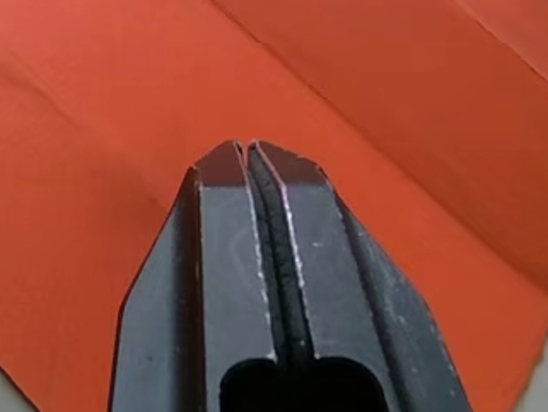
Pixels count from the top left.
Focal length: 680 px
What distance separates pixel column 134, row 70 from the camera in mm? About 112 mm.
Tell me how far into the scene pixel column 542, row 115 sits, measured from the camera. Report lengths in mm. About 147 mm.
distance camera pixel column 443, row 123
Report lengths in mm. About 137 mm.
